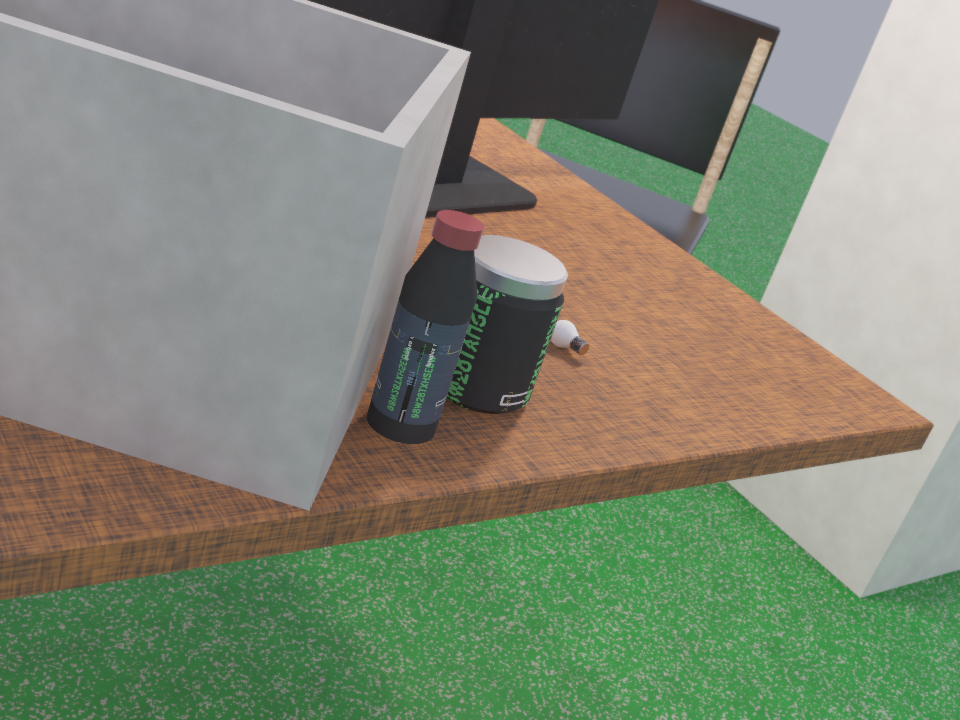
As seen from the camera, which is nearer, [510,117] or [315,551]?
[510,117]

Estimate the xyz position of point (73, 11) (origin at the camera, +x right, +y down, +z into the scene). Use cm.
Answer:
(-28.4, -24.3, 78.1)

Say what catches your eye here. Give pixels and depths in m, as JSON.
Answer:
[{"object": "bottle", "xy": [427, 332], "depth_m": 0.691}]

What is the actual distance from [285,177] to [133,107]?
0.081 meters

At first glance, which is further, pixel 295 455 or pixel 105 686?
pixel 105 686

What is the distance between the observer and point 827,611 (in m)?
1.997

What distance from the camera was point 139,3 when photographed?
773mm

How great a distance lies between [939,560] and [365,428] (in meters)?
1.769

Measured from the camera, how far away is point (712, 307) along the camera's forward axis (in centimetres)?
110.8

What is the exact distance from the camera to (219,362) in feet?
1.977

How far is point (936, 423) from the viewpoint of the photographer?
1.919 m

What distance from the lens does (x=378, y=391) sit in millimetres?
724

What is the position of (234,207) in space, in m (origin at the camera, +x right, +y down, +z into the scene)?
(-0.124, -0.077, 0.564)

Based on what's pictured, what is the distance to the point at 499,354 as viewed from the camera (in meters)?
0.764

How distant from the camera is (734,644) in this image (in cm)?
183.6

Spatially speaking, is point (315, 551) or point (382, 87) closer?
point (382, 87)

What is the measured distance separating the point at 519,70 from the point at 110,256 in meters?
0.718

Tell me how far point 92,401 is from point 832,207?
67.42 inches
